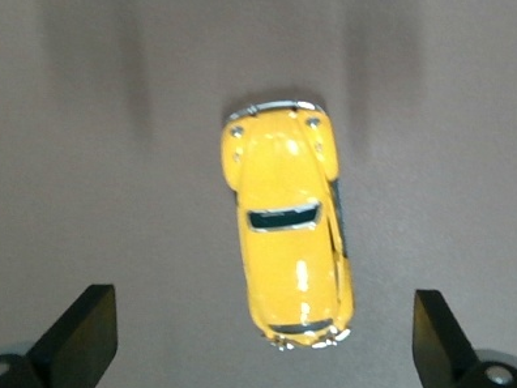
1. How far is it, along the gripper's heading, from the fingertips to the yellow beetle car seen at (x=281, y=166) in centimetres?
4
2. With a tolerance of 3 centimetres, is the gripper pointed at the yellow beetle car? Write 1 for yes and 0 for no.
0
